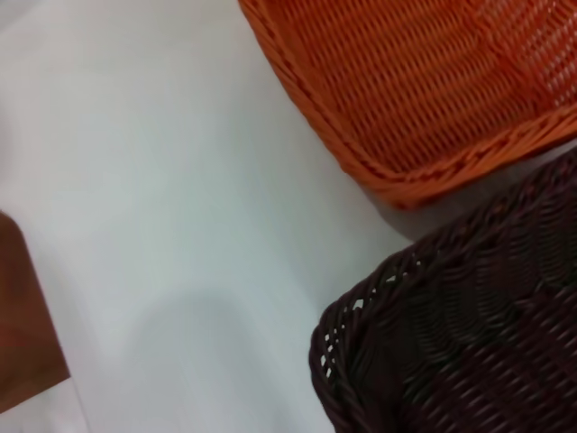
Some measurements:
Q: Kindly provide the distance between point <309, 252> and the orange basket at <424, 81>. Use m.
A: approx. 0.155 m
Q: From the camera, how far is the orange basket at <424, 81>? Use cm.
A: approx. 40.2 cm
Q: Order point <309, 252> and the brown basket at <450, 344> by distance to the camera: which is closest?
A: the brown basket at <450, 344>
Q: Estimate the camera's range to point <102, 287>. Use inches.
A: approx. 14.2 in
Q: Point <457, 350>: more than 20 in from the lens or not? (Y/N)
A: N
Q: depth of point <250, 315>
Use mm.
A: approx. 346 mm
